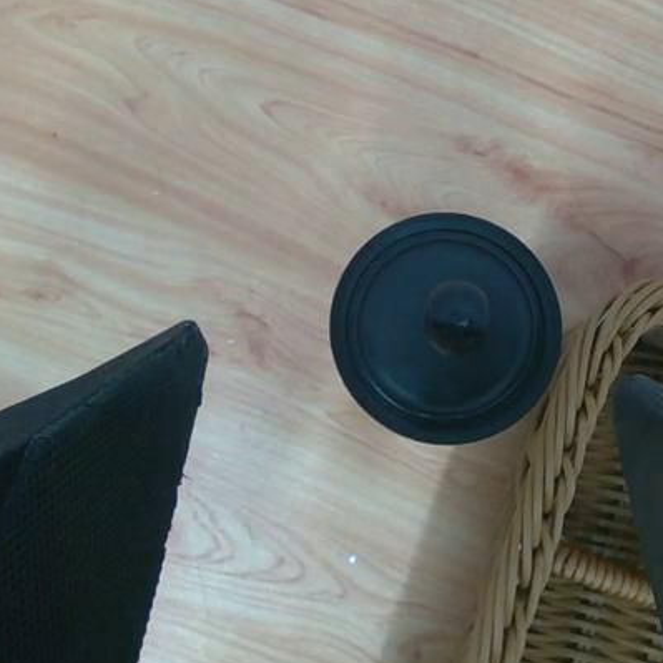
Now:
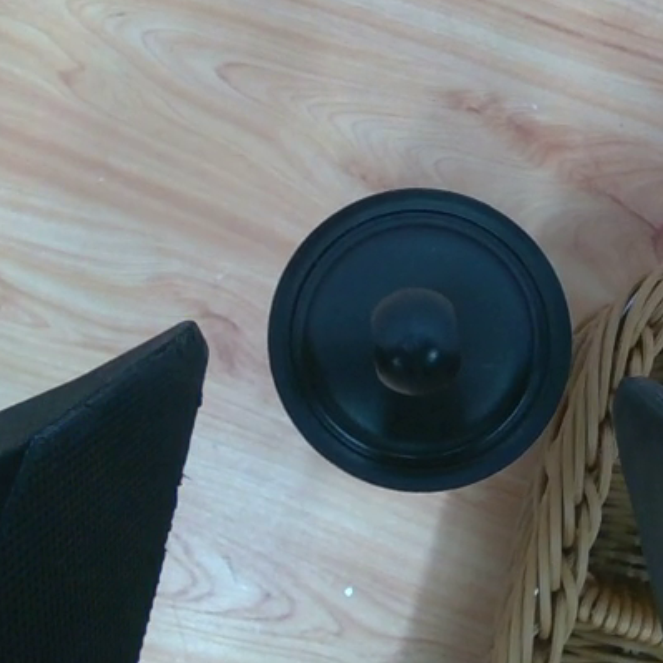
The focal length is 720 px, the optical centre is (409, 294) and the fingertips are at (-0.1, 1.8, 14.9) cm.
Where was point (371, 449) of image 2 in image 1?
[407, 411]
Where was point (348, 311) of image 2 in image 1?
[394, 302]
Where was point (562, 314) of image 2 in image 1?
[556, 315]
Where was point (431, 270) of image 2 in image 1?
[460, 274]
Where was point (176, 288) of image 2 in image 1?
[217, 290]
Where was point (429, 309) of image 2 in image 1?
[469, 296]
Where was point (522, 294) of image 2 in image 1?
[526, 298]
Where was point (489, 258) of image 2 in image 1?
[502, 268]
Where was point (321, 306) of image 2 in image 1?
[372, 299]
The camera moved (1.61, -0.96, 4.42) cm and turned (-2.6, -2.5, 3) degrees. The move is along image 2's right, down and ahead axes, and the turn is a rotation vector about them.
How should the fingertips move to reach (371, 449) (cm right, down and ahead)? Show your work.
Same point in image 1: (407, 411)
Lens distortion: small
Without the rotation = (407, 411) rotated by (2.6, 2.5, -3) degrees = (444, 377)
Parallax in x = 444 - 371 = 73 px
Pixels from centre = 444 - 409 = 35 px
Depth = (focal length * move right - pixels from centre * move ahead) / parallax = (720 * 1.61 - 35 * 4.42) / 73 = (1159.2 - 154.7) / 73 = 1004.5 / 73 = 13.8 cm
Right of the camera = (x - centre x) * depth / focal length = (371 - 409) * 13.8 / 720 = -0.7 cm
Down from the camera = (y - centre y) * depth / focal length = (449 - 294) * 13.8 / 720 = 3.0 cm
Offset = (right, down, depth) - fingertips = (-0.7, 3.0, 13.8) - (-0.1, 1.8, 14.9) = (-0.6, 1.2, -1.1) cm
Would the fingertips close on that exact spot? yes
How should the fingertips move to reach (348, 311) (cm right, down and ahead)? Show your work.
Same point in image 1: (394, 302)
Lens distortion: small
Without the rotation = (394, 302) rotated by (2.6, 2.5, -3) degrees = (425, 269)
Parallax in x = 425 - 348 = 77 px
Pixels from centre = 425 - 409 = 16 px
Depth = (focal length * move right - pixels from centre * move ahead) / parallax = (720 * 1.61 - 16 * 4.42) / 77 = (1159.2 - 70.72) / 77 = 1088.48 / 77 = 14.1 cm
Right of the camera = (x - centre x) * depth / focal length = (348 - 409) * 14.1 / 720 = -1.2 cm
Down from the camera = (y - centre y) * depth / focal length = (311 - 294) * 14.1 / 720 = 0.3 cm
Offset = (right, down, depth) - fingertips = (-1.2, 0.3, 14.1) - (-0.1, 1.8, 14.9) = (-1.1, -1.5, -0.8) cm
Would the fingertips close on that exact spot? maybe
